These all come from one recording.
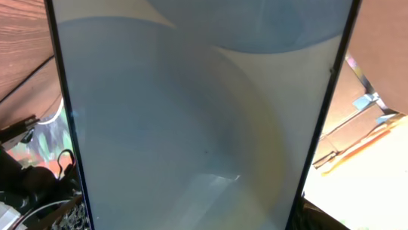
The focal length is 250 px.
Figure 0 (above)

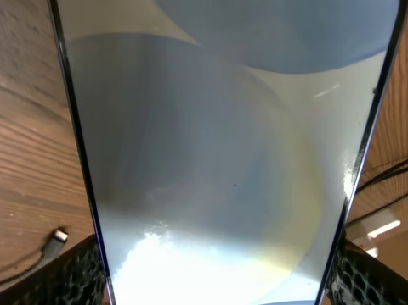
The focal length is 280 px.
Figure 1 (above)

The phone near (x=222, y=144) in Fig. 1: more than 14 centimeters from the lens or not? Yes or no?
no
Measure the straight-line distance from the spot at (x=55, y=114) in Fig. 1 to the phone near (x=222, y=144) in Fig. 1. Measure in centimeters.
9
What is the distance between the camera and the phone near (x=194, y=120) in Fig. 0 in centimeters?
7
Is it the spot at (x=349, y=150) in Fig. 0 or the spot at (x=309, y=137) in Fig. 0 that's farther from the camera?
spot at (x=349, y=150) in Fig. 0
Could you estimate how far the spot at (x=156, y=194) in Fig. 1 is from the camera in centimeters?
8
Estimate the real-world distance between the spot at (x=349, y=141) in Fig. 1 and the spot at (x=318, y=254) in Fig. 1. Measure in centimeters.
4
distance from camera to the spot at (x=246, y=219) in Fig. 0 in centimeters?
8
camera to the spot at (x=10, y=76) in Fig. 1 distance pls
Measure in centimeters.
11
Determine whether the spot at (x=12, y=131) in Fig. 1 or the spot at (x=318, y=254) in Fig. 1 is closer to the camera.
spot at (x=318, y=254) in Fig. 1
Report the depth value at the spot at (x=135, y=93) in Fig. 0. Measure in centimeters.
7
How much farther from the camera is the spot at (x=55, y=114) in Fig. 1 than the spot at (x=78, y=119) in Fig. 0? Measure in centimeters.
6
